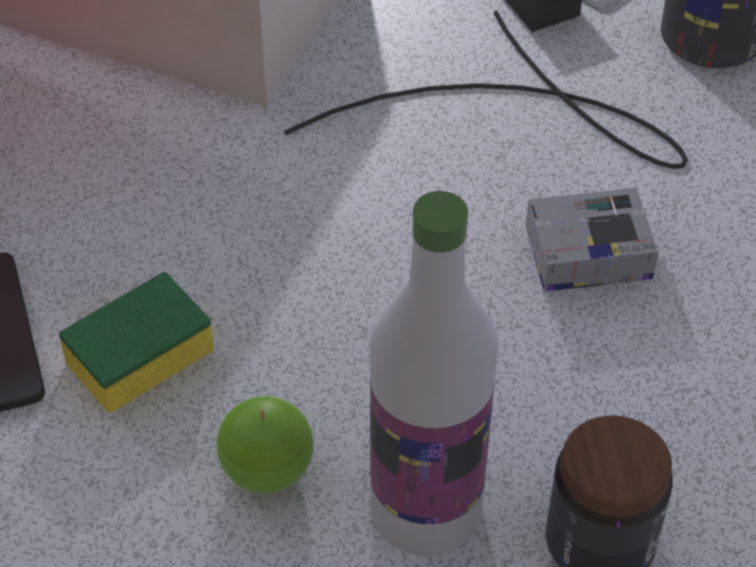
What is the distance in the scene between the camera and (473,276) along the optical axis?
126.7 centimetres

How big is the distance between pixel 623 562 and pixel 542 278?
258 mm

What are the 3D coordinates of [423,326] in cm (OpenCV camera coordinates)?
(2.6, 2.4, 95.1)

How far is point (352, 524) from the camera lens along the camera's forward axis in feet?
3.706

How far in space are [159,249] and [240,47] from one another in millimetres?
181

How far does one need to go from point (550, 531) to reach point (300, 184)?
1.230ft

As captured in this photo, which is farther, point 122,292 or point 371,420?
point 122,292

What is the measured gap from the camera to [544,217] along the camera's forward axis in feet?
4.138

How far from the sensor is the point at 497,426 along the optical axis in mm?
1180

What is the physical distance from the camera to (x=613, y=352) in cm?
122.1

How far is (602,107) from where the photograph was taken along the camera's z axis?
1.378 meters

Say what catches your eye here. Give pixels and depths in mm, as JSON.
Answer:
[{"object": "bottle", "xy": [432, 391], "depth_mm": 970}]

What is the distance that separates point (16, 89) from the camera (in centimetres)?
139.2

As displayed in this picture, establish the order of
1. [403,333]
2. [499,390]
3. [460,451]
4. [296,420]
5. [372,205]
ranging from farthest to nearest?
1. [372,205]
2. [499,390]
3. [296,420]
4. [460,451]
5. [403,333]

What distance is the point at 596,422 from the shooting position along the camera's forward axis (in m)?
1.062

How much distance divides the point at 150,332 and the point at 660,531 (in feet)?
1.247

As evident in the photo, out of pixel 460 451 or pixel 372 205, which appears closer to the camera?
pixel 460 451

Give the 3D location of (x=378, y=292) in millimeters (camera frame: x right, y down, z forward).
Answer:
(0, 7, 1256)
